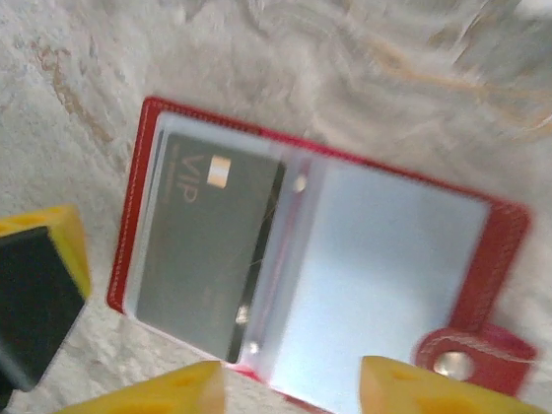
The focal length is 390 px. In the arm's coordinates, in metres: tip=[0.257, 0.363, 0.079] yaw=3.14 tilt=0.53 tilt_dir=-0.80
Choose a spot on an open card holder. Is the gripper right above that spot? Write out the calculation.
Open card holder: at (395, 280)
Spot straight below the gripper: (351, 310)
Gap right in the picture ~ 0.016 m
Gap up in the picture ~ 0.012 m
Picture right, in the arm's axes = (cos(yaw), sin(yaw)) = (cos(3.14), sin(3.14)) = (-1.000, 0.002)
Picture up, in the arm's axes = (-sin(yaw), cos(yaw)) = (-0.002, -1.000)
Move = gap right * picture right + gap up * picture up = 0.016 * (-1.000, 0.002) + 0.012 * (-0.002, -1.000) = (-0.016, -0.012) m
Goal = tip + move = (0.257, 0.363) + (-0.016, -0.012) = (0.241, 0.351) m
Length of the move = sqrt((-0.016)**2 + (-0.012)**2) = 0.02000 m
Lined up (within 0.02 m)? 0.02000 >= 0.02, so no
